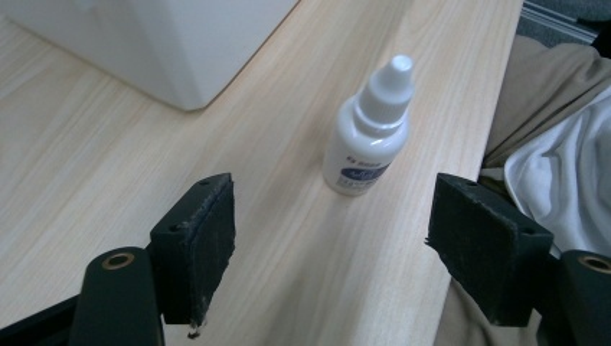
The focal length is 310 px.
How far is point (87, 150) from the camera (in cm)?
16.8
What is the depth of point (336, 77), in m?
0.198
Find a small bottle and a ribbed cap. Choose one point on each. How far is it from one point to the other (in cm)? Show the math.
Small bottle: pixel (368, 140), depth ≈ 12.1 cm
Ribbed cap: pixel (385, 97), depth ≈ 10.3 cm
Difference across the image ≈ 1.3 cm
Depth difference = 12.1 − 10.3 = 1.8 cm
Straight-line distance = √(difference across the image² + depth difference²) = √(1.3² + 1.8²) = 2.2 cm
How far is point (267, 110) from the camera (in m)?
0.185
